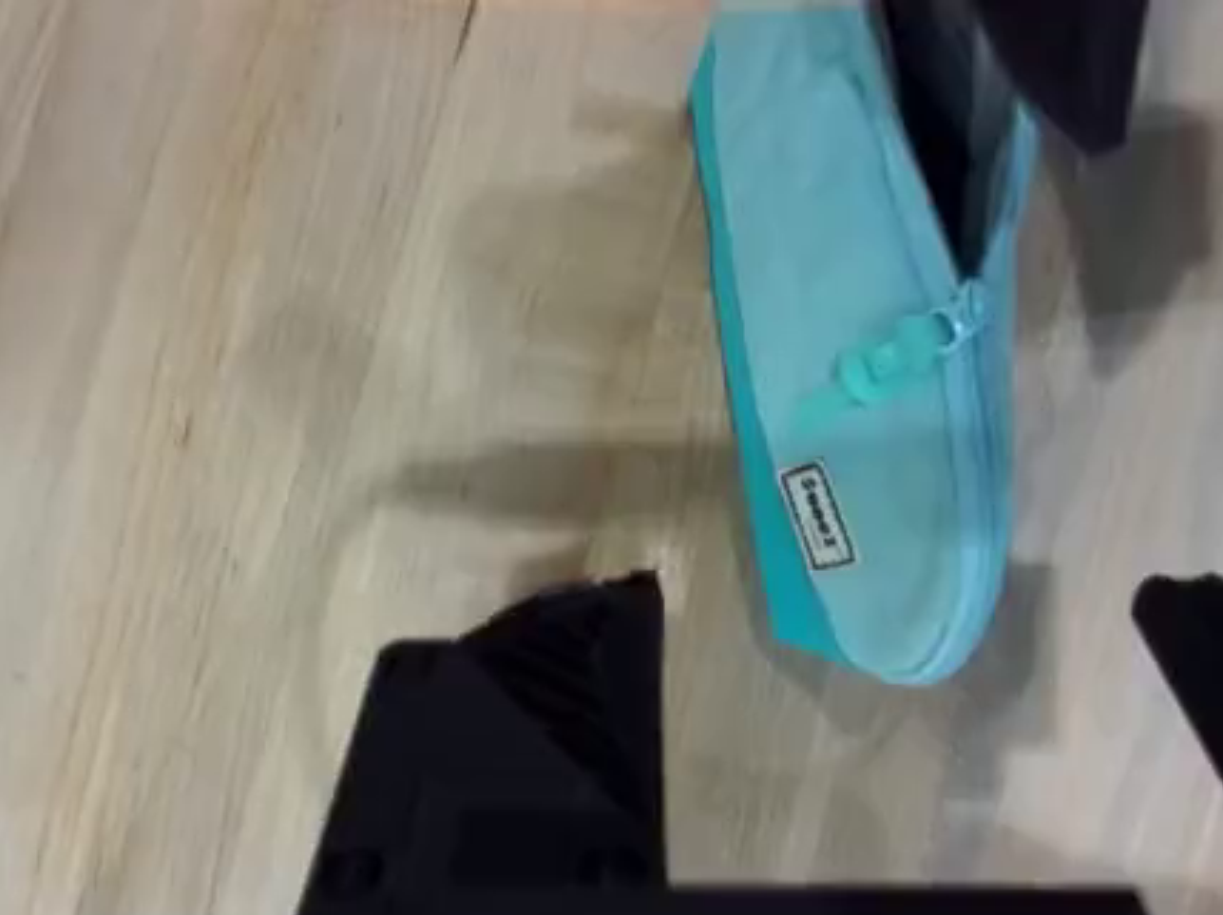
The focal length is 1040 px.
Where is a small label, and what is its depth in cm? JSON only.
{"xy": [825, 537], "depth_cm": 31.7}
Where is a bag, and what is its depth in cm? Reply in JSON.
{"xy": [862, 280], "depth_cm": 27.9}
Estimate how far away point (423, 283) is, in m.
0.363
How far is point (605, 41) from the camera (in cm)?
36.6
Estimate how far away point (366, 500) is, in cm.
36.1
